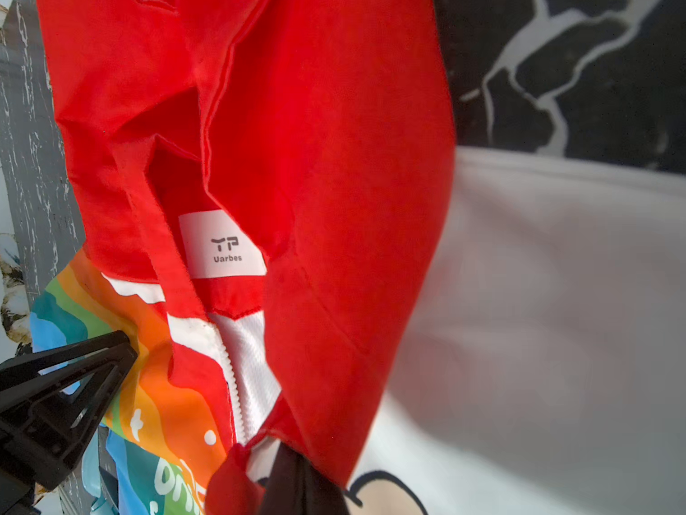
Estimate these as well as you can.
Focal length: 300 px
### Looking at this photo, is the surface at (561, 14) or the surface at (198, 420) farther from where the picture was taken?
The surface at (198, 420) is further away.

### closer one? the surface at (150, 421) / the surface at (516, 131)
Looks like the surface at (516, 131).

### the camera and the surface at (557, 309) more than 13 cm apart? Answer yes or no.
no

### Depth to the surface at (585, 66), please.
Estimated at 7.6 cm.

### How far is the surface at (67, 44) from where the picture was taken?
The surface at (67, 44) sits about 12.0 cm away.

